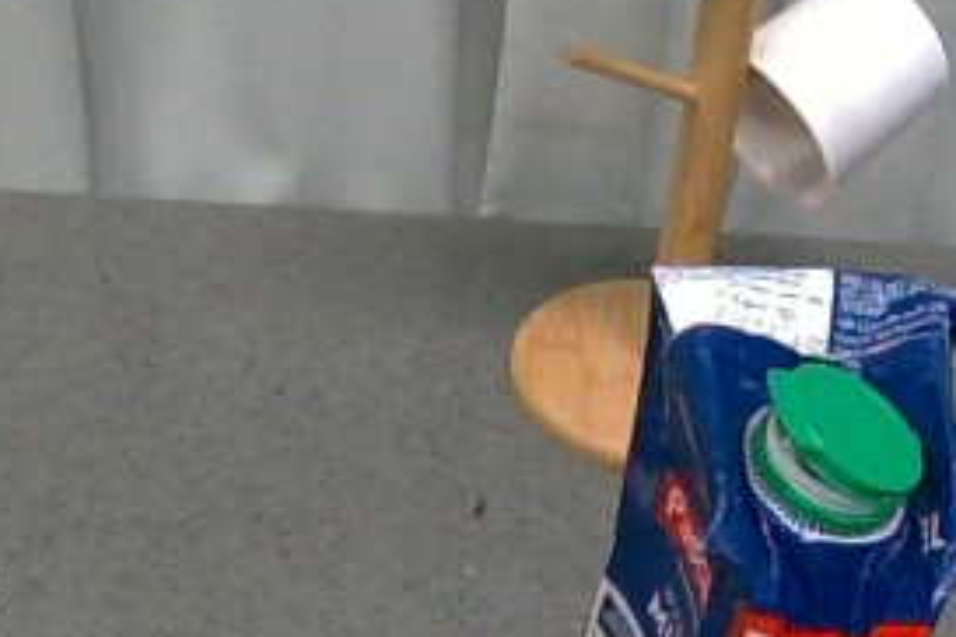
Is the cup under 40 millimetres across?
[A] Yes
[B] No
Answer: [B] No
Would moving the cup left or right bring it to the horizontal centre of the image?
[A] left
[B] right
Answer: [A] left
